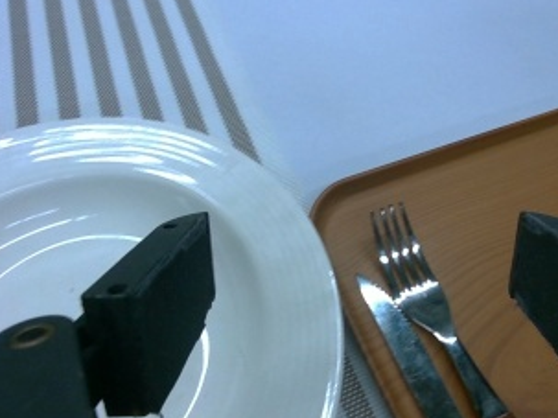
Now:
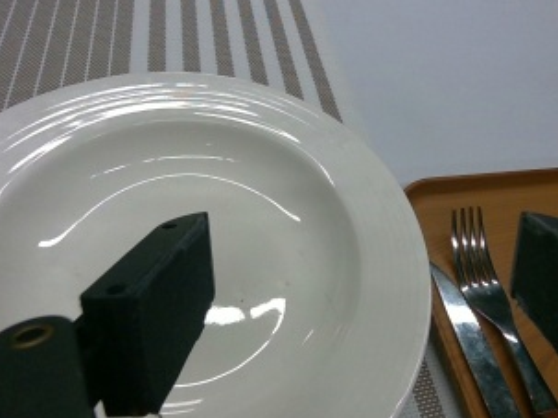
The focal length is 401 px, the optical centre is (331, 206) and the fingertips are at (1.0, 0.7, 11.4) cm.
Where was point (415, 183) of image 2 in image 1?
[327, 189]
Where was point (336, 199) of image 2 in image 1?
[232, 235]
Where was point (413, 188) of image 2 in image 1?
[326, 195]
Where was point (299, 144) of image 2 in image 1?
[188, 181]
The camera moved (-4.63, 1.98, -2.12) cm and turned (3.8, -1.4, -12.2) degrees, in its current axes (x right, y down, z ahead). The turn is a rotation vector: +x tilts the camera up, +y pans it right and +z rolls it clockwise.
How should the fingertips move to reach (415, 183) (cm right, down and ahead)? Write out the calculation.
In image 1: (327, 189)
Lens distortion: small
Without the rotation = (327, 189) rotated by (-3.8, 1.4, 12.2) degrees = (338, 216)
Disparity in x = 338 - 415 = -77 px
Pixels from centre = 338 - 331 = 7 px
Depth = (focal length * move right - pixels from centre * move ahead) / disparity = (401 * (-4.63) - 7 * (-2.12)) / (-77) = (-1856.63 - (-14.84)) / (-77) = -1841.79 / (-77) = 23.9 cm
Right of the camera = (x - centre x) * depth / focal length = (415 - 331) * 23.9 / 401 = 5.0 cm
Down from the camera = (y - centre y) * depth / focal length = (183 - 206) * 23.9 / 401 = -1.4 cm
Offset = (right, down, depth) - fingertips = (5.0, -1.4, 23.9) - (1.0, 0.7, 11.4) = (4.0, -2.1, 12.5) cm
Would closing now pinch that exact spot? no
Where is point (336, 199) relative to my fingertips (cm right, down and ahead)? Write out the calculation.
In image 1: (232, 235)
Lens distortion: small
Without the rotation = (232, 235) rotated by (-3.8, 1.4, 12.2) degrees = (235, 241)
Disparity in x = 235 - 336 = -101 px
Pixels from centre = 235 - 331 = -96 px
Depth = (focal length * move right - pixels from centre * move ahead) / disparity = (401 * (-4.63) - (-96) * (-2.12)) / (-101) = (-1856.63 - 203.52) / (-101) = -2060.15 / (-101) = 20.4 cm
Right of the camera = (x - centre x) * depth / focal length = (336 - 331) * 20.4 / 401 = 0.3 cm
Down from the camera = (y - centre y) * depth / focal length = (199 - 206) * 20.4 / 401 = -0.4 cm
Offset = (right, down, depth) - fingertips = (0.3, -0.4, 20.4) - (1.0, 0.7, 11.4) = (-0.7, -1.1, 9.0) cm
Would closing now pinch that exact spot? no
